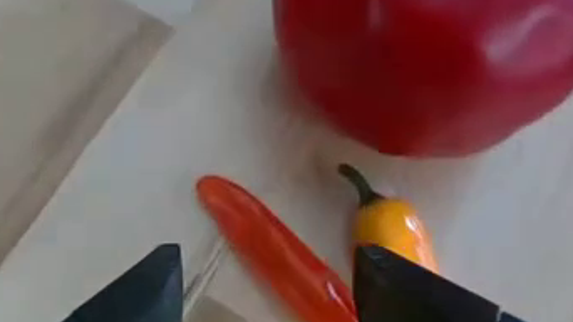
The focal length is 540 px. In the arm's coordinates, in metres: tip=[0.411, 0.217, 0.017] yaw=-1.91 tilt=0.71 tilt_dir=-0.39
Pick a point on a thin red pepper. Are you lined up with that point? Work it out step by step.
Thin red pepper: pixel (280, 270)
Going straight down, the gripper lands at: (272, 277)
Error right in the image ≈ 0.002 m
Error up in the image ≈ 0.002 m
Image right, in the arm's axes = (cos(yaw), sin(yaw)) = (cos(-1.91), sin(-1.91)) = (-0.333, -0.943)
Image up, in the arm's axes = (-sin(yaw), cos(yaw)) = (0.943, -0.333)
Move = error right × image right + error up × image up = 0.002 × (-0.333, -0.943) + 0.002 × (0.943, -0.333) = (0.001, -0.003) m
New position = tip + move = (0.411, 0.217) + (0.001, -0.003) = (0.412, 0.214) m
Length of the move = √(0.001² + (-0.003)²) = 0.003 m
Lined up (within 0.02 m)? 0.003 < 0.02, so yes
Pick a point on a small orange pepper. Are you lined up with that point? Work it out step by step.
Small orange pepper: pixel (391, 227)
Going straight down, the gripper lands at: (272, 277)
Error right in the image ≈ 0.027 m
Error up in the image ≈ 0.012 m
Image right, in the arm's axes = (cos(yaw), sin(yaw)) = (cos(-1.91), sin(-1.91)) = (-0.333, -0.943)
Image up, in the arm's axes = (-sin(yaw), cos(yaw)) = (0.943, -0.333)
Move = error right × image right + error up × image up = 0.027 × (-0.333, -0.943) + 0.012 × (0.943, -0.333) = (0.002, -0.029) m
New position = tip + move = (0.411, 0.217) + (0.002, -0.029) = (0.413, 0.188) m
Length of the move = √(0.002² + (-0.029)²) = 0.029 m
Lined up (within 0.02 m)? 0.029 ≥ 0.02, so no
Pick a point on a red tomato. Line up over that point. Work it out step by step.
Red tomato: pixel (444, 7)
Going straight down, the gripper lands at: (272, 277)
Error right in the image ≈ 0.025 m
Error up in the image ≈ 0.037 m
Image right, in the arm's axes = (cos(yaw), sin(yaw)) = (cos(-1.91), sin(-1.91)) = (-0.333, -0.943)
Image up, in the arm's axes = (-sin(yaw), cos(yaw)) = (0.943, -0.333)
Move = error right × image right + error up × image up = 0.025 × (-0.333, -0.943) + 0.037 × (0.943, -0.333) = (0.027, -0.036) m
New position = tip + move = (0.411, 0.217) + (0.027, -0.036) = (0.438, 0.181) m
Length of the move = √(0.027² + (-0.036)²) = 0.045 m
Lined up before moving (within 0.02 m)? 0.045 ≥ 0.02, so no
